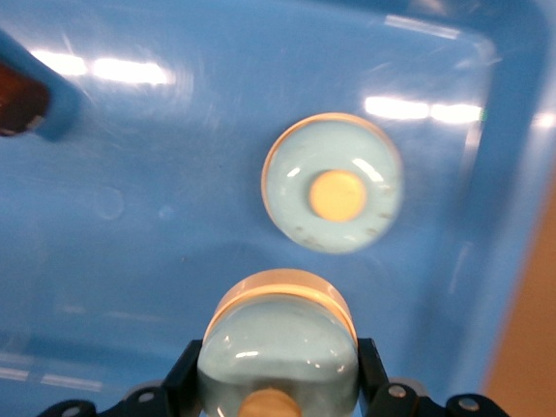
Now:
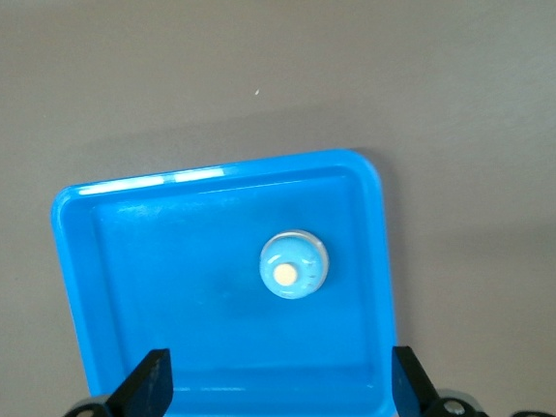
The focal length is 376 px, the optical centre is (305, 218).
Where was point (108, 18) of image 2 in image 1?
out of view
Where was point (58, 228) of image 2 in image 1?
out of view
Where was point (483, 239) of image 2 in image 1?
out of view
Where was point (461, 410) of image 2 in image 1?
on the gripper
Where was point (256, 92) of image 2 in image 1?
out of view
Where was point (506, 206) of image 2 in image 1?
out of view
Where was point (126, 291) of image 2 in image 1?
out of view
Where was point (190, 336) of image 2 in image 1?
[70, 278]
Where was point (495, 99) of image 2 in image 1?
out of view
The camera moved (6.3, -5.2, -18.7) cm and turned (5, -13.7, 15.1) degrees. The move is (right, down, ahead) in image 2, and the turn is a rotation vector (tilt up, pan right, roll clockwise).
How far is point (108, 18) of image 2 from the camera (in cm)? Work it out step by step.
Same point in image 1: out of view, so can't triangulate
Depth ≈ 36.3 cm
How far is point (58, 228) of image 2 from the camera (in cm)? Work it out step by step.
Same point in image 1: out of view, so can't triangulate
Depth ≈ 37.0 cm
